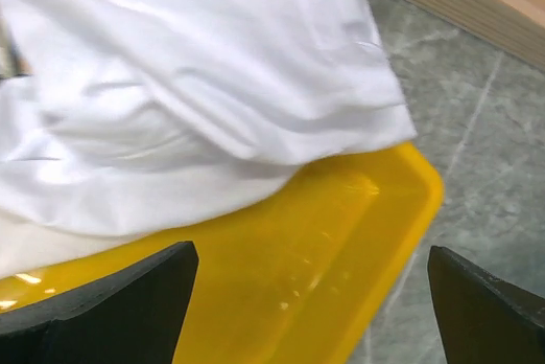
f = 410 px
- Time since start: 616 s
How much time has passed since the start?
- 616 seconds
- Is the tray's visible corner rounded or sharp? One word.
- Rounded
- What is the remaining forward travel for the fingers to reach the shallow yellow plastic tray at (308,297)?
- Only counting the approach direction, the shallow yellow plastic tray at (308,297) is forward of the fingertip plane by 6.1 cm.
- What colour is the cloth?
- The cloth is white.
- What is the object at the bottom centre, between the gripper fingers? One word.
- Tray
